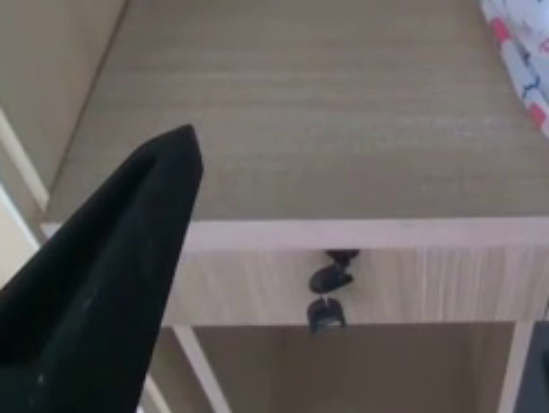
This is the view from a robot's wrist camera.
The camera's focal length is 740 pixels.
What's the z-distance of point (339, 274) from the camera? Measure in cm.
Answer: Around 47.4 cm.
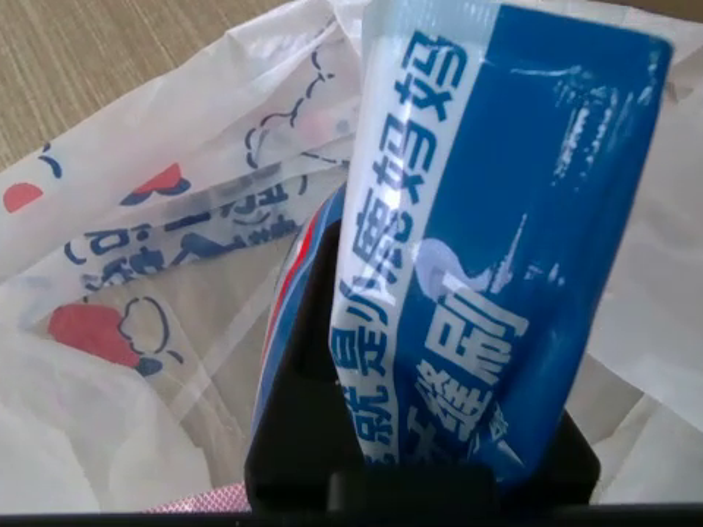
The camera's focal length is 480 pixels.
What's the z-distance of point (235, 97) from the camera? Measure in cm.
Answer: Around 18.8 cm.
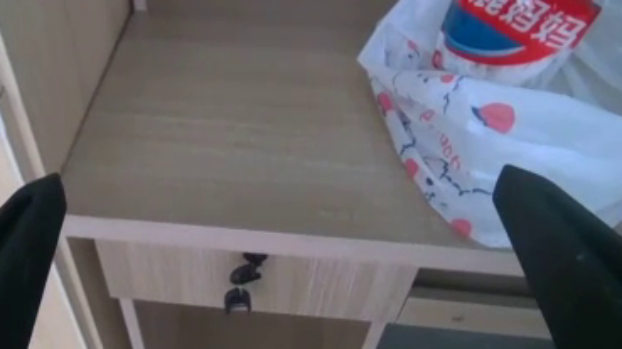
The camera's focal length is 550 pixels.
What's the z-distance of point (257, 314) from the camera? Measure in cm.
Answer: Around 99.4 cm.
